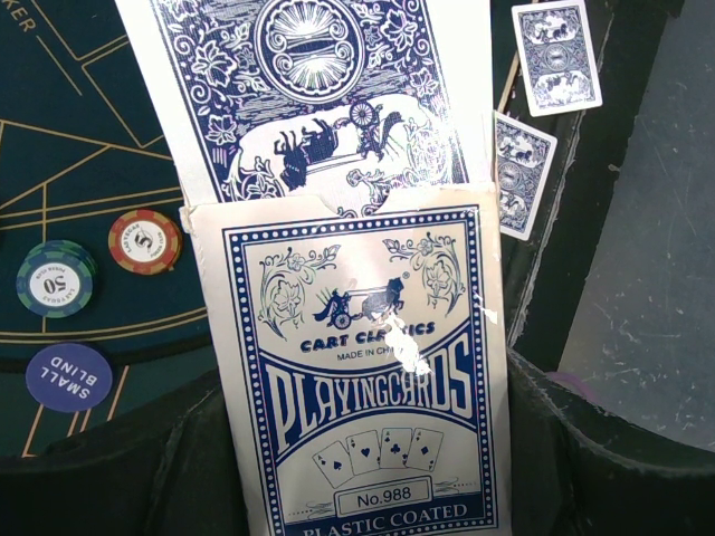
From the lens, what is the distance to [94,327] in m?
0.324

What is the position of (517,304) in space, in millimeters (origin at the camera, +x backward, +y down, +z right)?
(-372, 29, 128)

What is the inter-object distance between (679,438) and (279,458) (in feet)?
1.528

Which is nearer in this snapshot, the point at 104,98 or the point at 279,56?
the point at 279,56

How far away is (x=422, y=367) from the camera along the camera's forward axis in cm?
10.5

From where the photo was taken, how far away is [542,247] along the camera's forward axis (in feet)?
1.220

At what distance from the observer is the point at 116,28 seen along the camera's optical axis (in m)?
0.320

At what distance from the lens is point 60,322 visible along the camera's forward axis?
1.053 ft

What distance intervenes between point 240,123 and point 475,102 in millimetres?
49

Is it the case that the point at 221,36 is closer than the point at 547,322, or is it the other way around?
the point at 221,36

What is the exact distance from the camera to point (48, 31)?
0.315m

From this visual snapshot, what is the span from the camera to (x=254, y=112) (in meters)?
0.094

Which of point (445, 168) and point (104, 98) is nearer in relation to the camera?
point (445, 168)

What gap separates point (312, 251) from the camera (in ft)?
0.324

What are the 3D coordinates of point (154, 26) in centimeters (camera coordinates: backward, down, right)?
(-9.0, -4.3, -3.6)

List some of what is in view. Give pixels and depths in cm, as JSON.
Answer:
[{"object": "card box", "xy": [363, 380], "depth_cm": 10.3}]

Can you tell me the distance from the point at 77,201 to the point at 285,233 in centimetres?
27.7

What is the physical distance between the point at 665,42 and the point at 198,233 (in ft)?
1.489
